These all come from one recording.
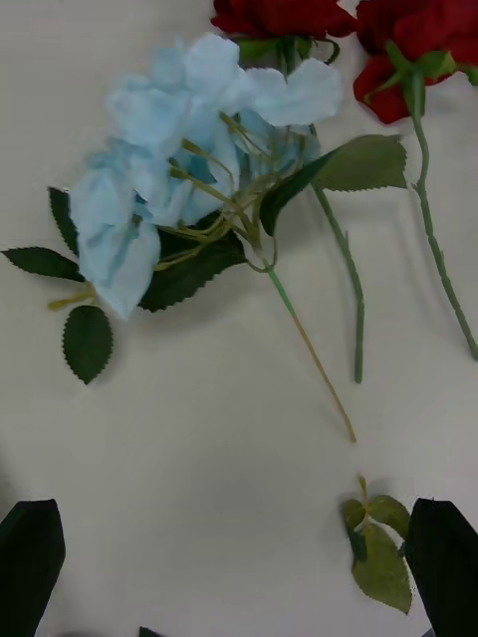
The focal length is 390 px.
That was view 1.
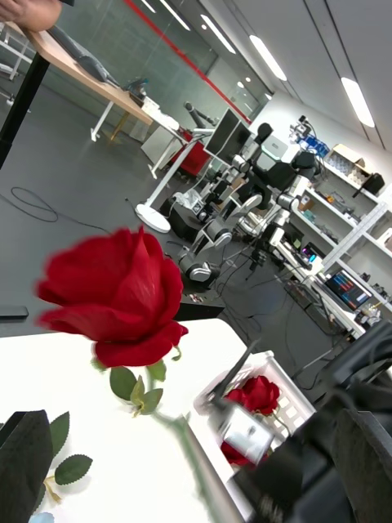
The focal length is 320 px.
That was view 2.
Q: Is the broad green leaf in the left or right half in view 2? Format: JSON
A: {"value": "left"}
